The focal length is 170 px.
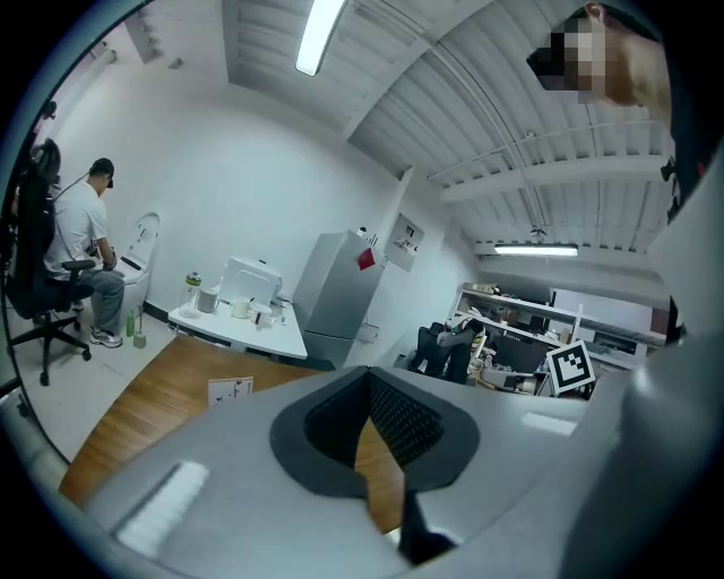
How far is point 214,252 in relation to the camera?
1337 millimetres

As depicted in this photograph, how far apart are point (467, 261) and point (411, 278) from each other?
1.661m

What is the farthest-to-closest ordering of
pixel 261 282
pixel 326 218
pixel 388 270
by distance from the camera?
1. pixel 388 270
2. pixel 326 218
3. pixel 261 282

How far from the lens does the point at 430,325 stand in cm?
267.9

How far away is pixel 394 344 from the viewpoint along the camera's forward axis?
233.9 cm

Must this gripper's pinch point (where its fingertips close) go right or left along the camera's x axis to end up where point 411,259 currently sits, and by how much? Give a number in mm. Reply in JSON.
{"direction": "right", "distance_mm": 622}

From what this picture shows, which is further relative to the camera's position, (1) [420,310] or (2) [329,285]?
(1) [420,310]

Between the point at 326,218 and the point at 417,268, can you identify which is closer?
the point at 326,218

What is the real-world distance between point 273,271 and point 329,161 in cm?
154.1

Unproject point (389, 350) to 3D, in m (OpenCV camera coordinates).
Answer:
(0.369, 0.881, 2.321)

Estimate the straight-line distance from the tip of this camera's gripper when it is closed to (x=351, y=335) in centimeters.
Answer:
151.5

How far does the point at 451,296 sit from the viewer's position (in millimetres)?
2915

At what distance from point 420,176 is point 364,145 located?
0.862 meters

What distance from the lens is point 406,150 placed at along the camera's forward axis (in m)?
1.834

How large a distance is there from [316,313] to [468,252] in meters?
3.188

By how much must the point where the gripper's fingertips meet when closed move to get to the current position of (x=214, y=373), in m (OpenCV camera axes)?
(-0.459, 0.208, 0.278)

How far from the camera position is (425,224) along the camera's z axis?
2223 millimetres

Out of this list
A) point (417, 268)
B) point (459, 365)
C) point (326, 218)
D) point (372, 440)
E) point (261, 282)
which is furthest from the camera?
point (417, 268)

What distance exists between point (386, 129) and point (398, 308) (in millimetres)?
2270

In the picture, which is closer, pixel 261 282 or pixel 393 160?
pixel 261 282

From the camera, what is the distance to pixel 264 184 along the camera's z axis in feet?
4.728

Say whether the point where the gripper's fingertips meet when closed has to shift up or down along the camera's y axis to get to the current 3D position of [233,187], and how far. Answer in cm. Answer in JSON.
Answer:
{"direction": "up", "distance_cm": 105.2}

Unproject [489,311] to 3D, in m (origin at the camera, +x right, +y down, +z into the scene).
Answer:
(2.443, 0.463, 2.878)

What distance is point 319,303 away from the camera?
1.289 m

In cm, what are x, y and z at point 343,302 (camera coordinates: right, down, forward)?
(-17.0, 12.4, 142.3)

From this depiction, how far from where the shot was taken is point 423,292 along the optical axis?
2426 millimetres

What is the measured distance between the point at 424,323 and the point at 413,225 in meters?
1.499
